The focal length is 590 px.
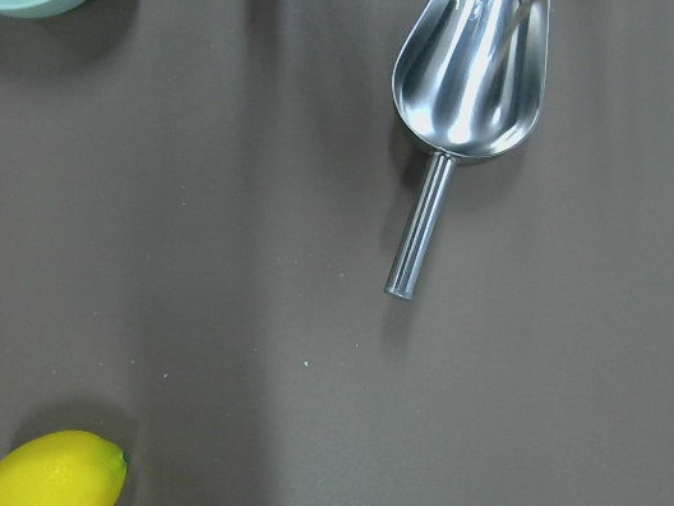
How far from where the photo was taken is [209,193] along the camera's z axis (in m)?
0.414

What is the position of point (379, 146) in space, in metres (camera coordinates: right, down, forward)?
(0.030, -0.076, 0.417)

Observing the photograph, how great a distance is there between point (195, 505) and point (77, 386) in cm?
11.6

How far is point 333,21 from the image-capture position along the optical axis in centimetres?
42.0

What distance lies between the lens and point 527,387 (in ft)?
1.355

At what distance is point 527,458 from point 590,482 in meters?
0.046

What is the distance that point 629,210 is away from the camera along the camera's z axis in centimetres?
41.8

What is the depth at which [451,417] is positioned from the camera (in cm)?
41.1

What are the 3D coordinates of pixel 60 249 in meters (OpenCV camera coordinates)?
(-0.194, -0.002, 0.411)

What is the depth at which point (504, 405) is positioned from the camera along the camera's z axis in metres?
0.412

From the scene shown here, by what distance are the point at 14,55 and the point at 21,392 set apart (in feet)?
0.780

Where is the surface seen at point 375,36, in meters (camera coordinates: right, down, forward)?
(0.028, -0.155, 0.421)

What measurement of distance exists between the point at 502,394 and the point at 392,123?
205 millimetres

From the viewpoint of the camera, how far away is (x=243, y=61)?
41.8 cm

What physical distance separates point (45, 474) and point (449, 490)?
26.0 centimetres

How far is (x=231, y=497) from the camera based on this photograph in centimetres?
40.7

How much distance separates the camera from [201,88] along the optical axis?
41.7 centimetres

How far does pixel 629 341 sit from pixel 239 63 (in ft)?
1.107
